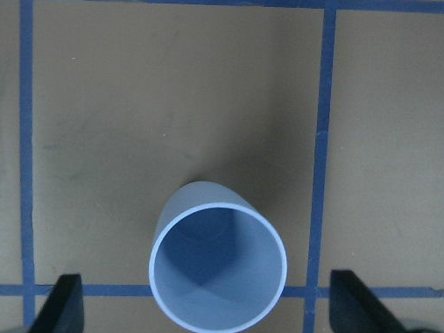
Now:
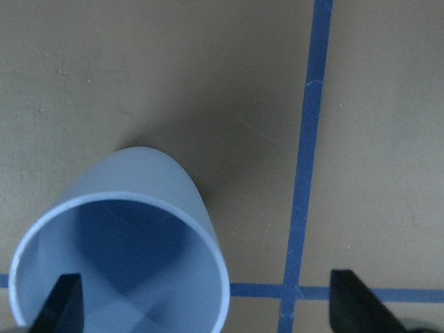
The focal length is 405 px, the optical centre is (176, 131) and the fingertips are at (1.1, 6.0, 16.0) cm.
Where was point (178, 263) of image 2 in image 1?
[239, 261]
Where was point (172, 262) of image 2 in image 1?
[235, 261]
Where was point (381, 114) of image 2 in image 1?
[370, 154]
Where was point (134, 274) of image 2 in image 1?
[205, 273]
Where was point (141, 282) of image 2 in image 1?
[212, 278]
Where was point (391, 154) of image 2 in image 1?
[379, 183]
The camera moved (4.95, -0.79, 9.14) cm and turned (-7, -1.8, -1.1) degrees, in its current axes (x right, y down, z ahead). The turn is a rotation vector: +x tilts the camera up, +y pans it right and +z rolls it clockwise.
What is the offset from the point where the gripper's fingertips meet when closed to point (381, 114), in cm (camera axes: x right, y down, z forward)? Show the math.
Same point in image 1: (370, 154)
Lens distortion: small
Without the rotation = (370, 154) rotated by (7, 1.8, 1.1) degrees = (386, 108)
Parallax in y = 108 - 114 = -6 px, too small to triangulate
Depth by eye ~ 23.3 cm
Right of the camera = (x - centre x) * depth / focal length = (381 - 176) * 23.3 / 405 = 11.8 cm
Down from the camera = (y - centre y) * depth / focal length = (114 - 131) * 23.3 / 405 = -1.0 cm
Offset = (right, down, depth) - fingertips = (11.8, -1.0, 23.3) - (1.1, 6.0, 16.0) = (10.7, -7.0, 7.3) cm
Between the fingers? no
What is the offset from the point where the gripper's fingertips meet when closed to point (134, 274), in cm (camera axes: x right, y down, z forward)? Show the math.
Same point in image 1: (205, 273)
Lens distortion: small
Without the rotation = (205, 273) rotated by (7, 1.8, 1.1) degrees = (214, 220)
Parallax in x = 214 - 134 = 80 px
Pixels from centre = 214 - 176 = 38 px
Depth = (focal length * move right - pixels from centre * move ahead) / parallax = (405 * 4.95 - 38 * 9.14) / 80 = (2004.75 - 347.32) / 80 = 1657.43 / 80 = 20.7 cm
Right of the camera = (x - centre x) * depth / focal length = (134 - 176) * 20.7 / 405 = -2.1 cm
Down from the camera = (y - centre y) * depth / focal length = (274 - 131) * 20.7 / 405 = 7.3 cm
Offset = (right, down, depth) - fingertips = (-2.1, 7.3, 20.7) - (1.1, 6.0, 16.0) = (-3.2, 1.3, 4.7) cm
Between the fingers? no
